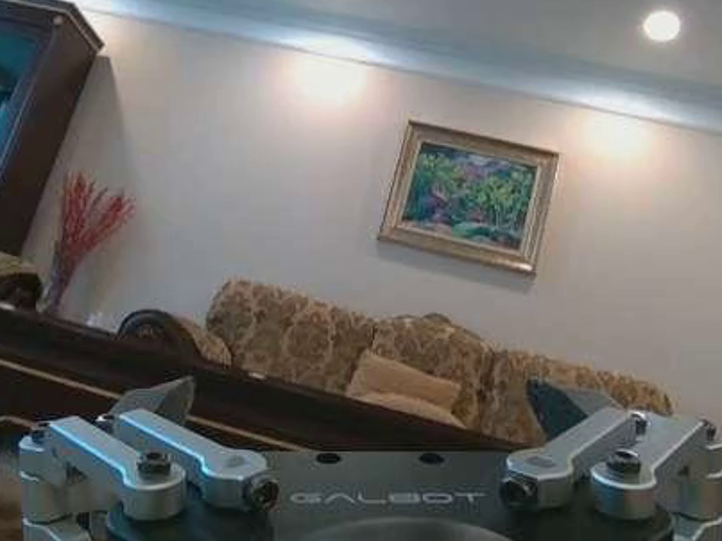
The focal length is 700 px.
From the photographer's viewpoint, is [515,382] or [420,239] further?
[420,239]

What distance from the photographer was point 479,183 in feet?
11.817

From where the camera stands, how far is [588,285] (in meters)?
3.477

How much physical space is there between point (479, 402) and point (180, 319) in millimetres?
1333

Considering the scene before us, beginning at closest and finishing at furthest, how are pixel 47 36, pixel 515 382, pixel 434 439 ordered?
pixel 434 439 → pixel 515 382 → pixel 47 36

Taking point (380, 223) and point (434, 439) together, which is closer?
point (434, 439)

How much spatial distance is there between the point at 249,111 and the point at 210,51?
0.454m

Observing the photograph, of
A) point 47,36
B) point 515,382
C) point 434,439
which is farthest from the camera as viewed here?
point 47,36

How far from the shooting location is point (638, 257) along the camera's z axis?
3.500m

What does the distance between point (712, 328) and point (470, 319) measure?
1.136 metres

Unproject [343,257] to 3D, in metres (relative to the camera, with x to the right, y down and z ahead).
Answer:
(-0.093, -0.071, 3.546)

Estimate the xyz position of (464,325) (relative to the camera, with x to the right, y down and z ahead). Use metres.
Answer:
(0.500, 0.261, 3.452)

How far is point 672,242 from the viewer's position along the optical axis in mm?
3511

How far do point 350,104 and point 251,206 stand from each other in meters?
0.768

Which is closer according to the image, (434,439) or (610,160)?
(434,439)

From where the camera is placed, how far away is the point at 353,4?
368.8cm

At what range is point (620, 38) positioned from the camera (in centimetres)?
344.6

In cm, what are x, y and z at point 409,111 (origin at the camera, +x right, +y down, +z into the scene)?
(25.6, -84.8, 371.7)

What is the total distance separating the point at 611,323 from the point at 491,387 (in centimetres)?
75.5

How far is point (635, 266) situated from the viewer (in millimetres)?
3490

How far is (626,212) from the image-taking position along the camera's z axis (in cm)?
355.7

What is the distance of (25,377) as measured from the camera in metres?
1.299

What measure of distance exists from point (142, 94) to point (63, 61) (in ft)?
1.448
